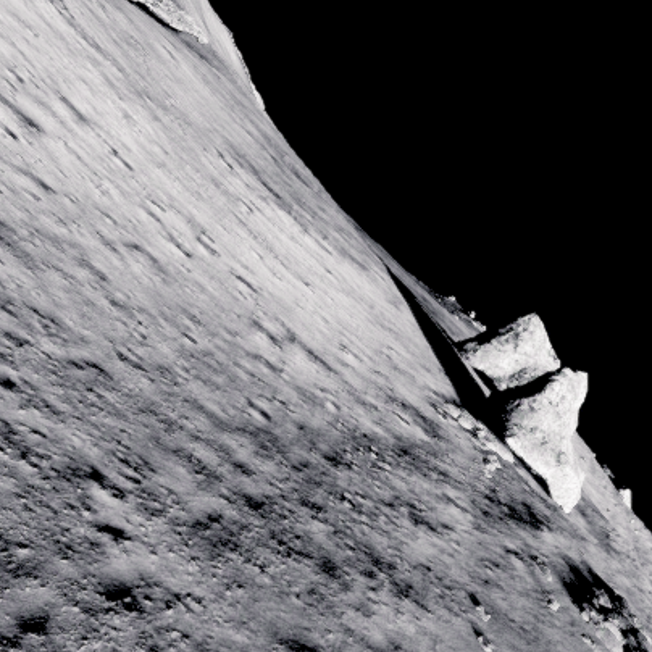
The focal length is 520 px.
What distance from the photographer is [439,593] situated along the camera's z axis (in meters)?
13.3

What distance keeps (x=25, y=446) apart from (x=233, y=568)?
4.20 m

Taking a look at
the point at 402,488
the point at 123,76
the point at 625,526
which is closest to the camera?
the point at 402,488

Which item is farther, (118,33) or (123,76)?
(118,33)

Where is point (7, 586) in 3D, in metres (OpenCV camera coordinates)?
(-4.01, 3.29, 6.07)

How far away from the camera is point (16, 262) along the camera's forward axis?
1140 cm

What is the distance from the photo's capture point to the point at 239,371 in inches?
594

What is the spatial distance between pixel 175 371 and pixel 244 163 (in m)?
19.5

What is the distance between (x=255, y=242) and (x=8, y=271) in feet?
43.3

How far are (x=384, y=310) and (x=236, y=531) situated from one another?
22865mm

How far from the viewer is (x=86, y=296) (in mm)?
12460

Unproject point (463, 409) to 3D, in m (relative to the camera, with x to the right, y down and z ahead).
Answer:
(7.34, 4.53, 27.21)

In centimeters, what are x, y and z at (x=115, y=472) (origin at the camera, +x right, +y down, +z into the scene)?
(-378, 264, 895)

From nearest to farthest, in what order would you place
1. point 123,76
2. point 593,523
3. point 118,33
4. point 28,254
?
point 28,254, point 123,76, point 118,33, point 593,523

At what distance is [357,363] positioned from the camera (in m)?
22.3

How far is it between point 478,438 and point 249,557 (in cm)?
1876

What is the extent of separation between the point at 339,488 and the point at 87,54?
65.5 ft

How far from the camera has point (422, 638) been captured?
11320mm

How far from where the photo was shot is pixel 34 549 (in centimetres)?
674

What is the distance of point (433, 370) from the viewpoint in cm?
2950

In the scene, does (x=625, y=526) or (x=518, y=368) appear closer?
(x=518, y=368)

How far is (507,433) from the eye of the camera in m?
25.9

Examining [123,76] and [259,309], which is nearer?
[259,309]
